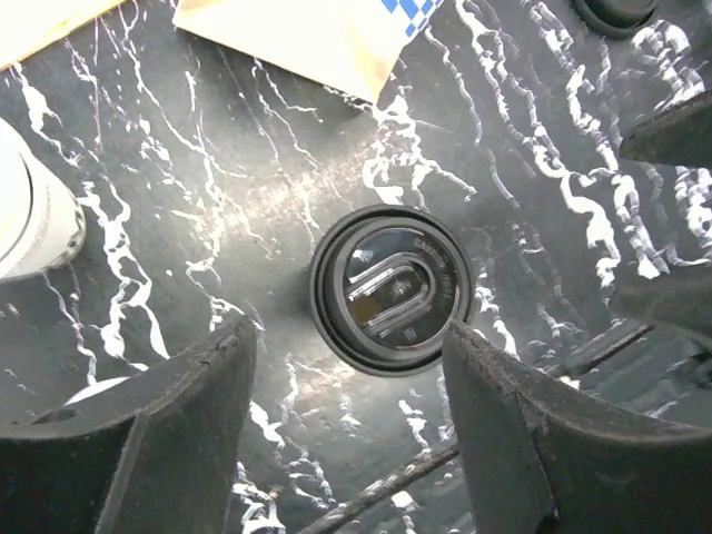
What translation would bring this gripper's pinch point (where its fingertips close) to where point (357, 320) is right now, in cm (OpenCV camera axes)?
(0.3, 0.7, 8.0)

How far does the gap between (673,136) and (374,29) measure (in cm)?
16.9

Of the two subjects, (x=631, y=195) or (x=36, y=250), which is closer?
(x=36, y=250)

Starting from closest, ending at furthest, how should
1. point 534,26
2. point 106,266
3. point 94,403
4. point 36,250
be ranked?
point 94,403 < point 36,250 < point 106,266 < point 534,26

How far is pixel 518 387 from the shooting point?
89 mm

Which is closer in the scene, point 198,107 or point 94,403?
point 94,403

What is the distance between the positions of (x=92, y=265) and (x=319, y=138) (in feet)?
0.588

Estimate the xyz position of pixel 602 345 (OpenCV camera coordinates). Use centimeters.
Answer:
(20.7, 6.6, 40.2)

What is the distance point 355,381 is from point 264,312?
84 mm

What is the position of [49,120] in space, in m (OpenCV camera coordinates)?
(-0.203, -0.097, 0.315)

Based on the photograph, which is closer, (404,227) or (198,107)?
(404,227)

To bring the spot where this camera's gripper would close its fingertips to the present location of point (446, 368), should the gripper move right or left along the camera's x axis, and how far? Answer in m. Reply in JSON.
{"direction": "right", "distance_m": 0.029}

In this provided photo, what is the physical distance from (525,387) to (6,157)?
0.209 meters

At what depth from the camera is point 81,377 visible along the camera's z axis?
1.029 feet

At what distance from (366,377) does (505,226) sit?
0.535 ft

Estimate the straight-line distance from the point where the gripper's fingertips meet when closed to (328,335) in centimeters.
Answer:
9.1

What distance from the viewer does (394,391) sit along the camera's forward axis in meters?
0.360

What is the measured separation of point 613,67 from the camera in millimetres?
415

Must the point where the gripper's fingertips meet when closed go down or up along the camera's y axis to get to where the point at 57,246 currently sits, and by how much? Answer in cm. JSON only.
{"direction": "up", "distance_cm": 3.1}

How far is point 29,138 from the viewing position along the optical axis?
312mm

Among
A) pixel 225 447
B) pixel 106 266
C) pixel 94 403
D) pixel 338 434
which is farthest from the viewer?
pixel 338 434

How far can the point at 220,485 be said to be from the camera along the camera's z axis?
11.0 cm

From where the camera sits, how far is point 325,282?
0.786 ft

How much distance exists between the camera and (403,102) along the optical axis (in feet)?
1.215

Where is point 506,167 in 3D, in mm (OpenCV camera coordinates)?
(122, -80, 388)

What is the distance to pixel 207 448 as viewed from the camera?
3.91 inches

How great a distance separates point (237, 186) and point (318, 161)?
0.061 m
